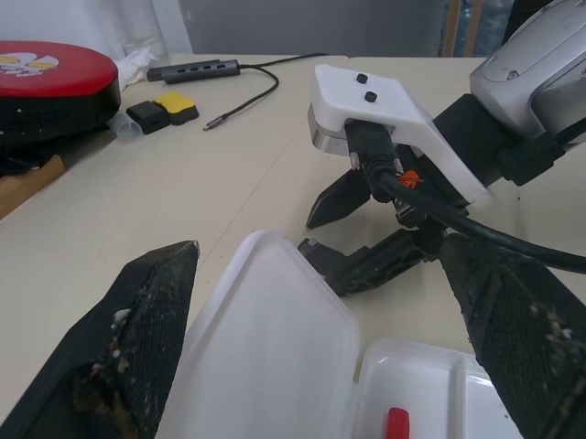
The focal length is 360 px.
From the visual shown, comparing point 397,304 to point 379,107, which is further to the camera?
point 397,304

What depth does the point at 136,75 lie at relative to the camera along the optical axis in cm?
63.3

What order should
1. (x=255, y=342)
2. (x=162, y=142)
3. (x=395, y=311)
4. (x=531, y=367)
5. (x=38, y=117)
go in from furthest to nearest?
(x=162, y=142) → (x=38, y=117) → (x=395, y=311) → (x=255, y=342) → (x=531, y=367)

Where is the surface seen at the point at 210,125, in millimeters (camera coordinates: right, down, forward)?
(-102, -122, 449)

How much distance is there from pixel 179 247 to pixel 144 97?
0.566m

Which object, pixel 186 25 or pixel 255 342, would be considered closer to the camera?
pixel 255 342

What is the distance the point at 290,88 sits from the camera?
0.519 metres

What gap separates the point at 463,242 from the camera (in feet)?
0.306

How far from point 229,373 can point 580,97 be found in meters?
0.177

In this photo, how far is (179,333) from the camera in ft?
0.280

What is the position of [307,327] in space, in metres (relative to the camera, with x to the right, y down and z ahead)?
(0.007, 0.049, 0.170)

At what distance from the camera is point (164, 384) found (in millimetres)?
74

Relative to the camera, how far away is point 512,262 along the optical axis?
0.075 metres

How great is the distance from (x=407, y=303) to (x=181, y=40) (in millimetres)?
847

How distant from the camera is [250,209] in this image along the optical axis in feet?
1.056

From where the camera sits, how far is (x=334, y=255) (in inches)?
9.35

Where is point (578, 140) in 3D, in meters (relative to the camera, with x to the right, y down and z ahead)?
(0.126, -0.037, 0.156)

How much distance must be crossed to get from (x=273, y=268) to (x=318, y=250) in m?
0.086

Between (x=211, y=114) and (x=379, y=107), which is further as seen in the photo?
(x=211, y=114)

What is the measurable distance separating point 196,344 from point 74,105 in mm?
371

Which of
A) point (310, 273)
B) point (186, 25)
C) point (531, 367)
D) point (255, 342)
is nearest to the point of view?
point (531, 367)

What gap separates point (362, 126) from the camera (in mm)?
147

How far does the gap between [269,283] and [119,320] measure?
97 millimetres
